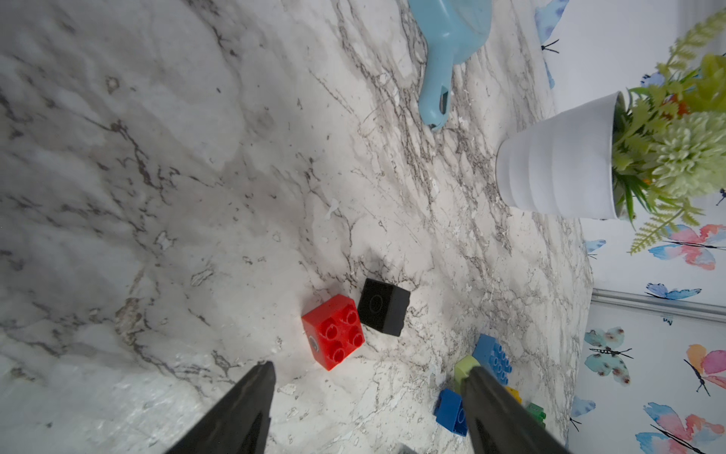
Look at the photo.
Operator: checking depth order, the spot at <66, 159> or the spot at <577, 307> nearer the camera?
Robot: The spot at <66, 159>
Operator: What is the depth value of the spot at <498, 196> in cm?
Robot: 35.4 centimetres
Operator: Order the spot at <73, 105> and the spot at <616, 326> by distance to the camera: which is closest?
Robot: The spot at <73, 105>
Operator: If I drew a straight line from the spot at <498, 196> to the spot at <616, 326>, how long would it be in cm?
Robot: 75.3 centimetres
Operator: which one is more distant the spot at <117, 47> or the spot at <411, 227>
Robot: The spot at <411, 227>
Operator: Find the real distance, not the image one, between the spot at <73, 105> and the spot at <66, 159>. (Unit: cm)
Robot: 2.1 centimetres
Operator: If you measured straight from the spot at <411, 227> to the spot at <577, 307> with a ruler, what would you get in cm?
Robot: 69.5 centimetres
